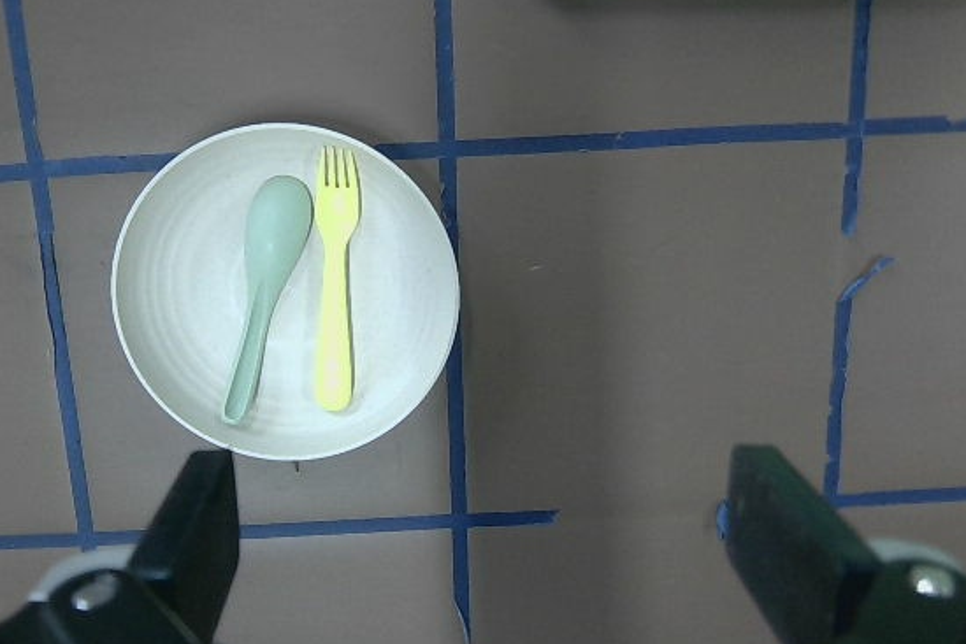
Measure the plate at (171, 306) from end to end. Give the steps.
True size ≈ 20.0 cm
Edge pixels: (162, 169), (407, 415)
Size in pixels = √((407 - 162)² + (415 - 169)²) = 347 px
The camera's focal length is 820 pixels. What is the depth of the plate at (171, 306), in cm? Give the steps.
Depth = focal length · true size / size in pixels = 820 · 20.0 / 347 = 47.3 cm
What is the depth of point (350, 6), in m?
0.46
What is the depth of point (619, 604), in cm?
54.2
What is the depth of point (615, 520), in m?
0.53
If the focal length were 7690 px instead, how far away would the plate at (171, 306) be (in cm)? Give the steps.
Depth = focal length · true size / size in pixels = 7690 · 20.0 / 347 = 443.2 cm
